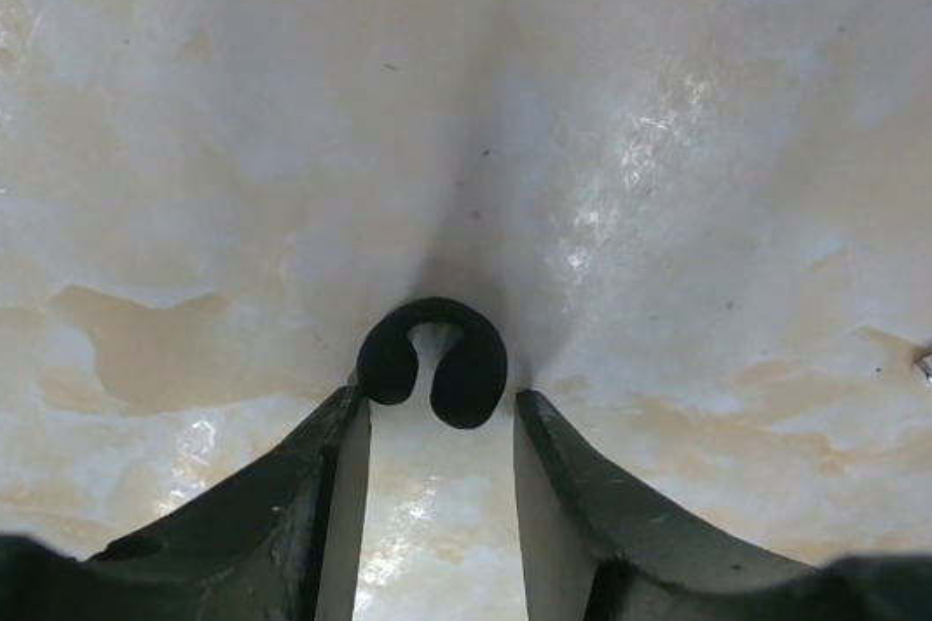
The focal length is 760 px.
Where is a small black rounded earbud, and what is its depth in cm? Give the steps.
Position in the image: (470, 375)
Edges: (368, 336), (505, 380)
Apparent size = sqrt((505 - 368)^2 + (380 - 336)^2) = 144 px
Actual size: about 2.7 cm
Distance = focal length * actual size / apparent size = 760 * 2.7 / 144 = 14.2 cm
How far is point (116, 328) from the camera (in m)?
0.141
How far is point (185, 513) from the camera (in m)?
0.086
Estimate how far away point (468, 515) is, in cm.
16.9
